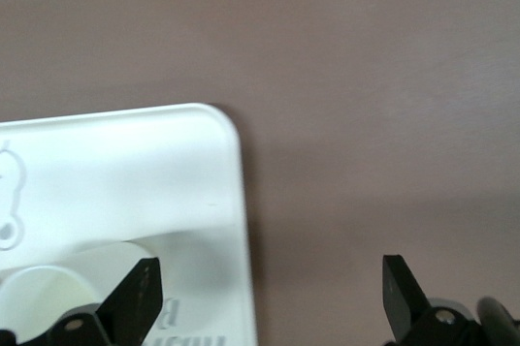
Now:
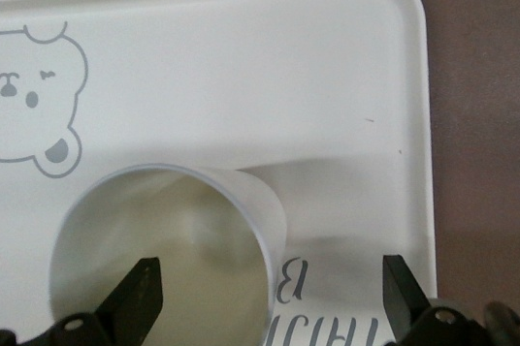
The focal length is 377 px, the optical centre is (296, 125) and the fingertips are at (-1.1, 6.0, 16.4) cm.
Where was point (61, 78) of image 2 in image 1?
[5, 180]
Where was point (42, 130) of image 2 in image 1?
out of view
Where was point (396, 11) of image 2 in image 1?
[222, 132]
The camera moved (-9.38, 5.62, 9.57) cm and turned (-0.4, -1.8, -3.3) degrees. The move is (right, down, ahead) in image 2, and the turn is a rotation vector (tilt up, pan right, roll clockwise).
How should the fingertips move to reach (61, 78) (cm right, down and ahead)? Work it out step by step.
In image 1: (5, 180)
Lens distortion: small
Without the rotation = (5, 180) rotated by (0.4, 1.8, 3.3) degrees = (21, 160)
Parallax in y = 160 − 78 = 82 px
Pixels from centre = 160 − 125 = 35 px
Depth = (focal length × move down − pixels from centre × move ahead) / parallax = (377 × 5.62 − 35 × 9.57) / 82 = (2118.74 − 334.95) / 82 = 1783.79 / 82 = 21.8 cm
Right of the camera ≈ -13.8 cm
Down from the camera ≈ -2.7 cm
Offset = (right, down, depth) − fingertips = (-13.8, -2.7, 21.8) − (-1.1, 6.0, 16.4) = (-12.7, -8.7, 5.4) cm
Between the fingers? no
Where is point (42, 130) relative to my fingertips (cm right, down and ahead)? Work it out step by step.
In image 1: out of view, so can't triangulate
Estimated depth ≈ 21.6 cm
Right of the camera ≈ -14.8 cm
Down from the camera ≈ 0.3 cm
Offset = (right, down, depth) − fingertips = (-14.8, 0.3, 21.6) − (-1.1, 6.0, 16.4) = (-13.7, -5.7, 5.2) cm
Between the fingers? no
